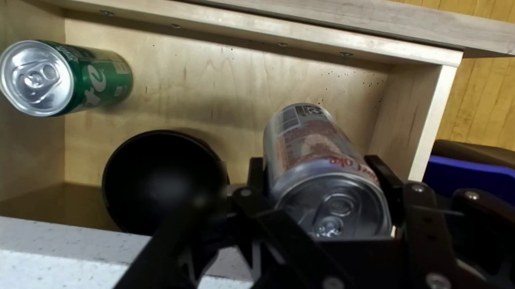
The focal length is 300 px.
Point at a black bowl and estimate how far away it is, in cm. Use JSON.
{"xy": [161, 176], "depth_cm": 31.0}
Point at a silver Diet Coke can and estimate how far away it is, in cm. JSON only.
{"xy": [318, 144], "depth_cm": 14.5}
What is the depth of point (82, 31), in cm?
29.7
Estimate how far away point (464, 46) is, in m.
0.21
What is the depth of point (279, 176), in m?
0.14
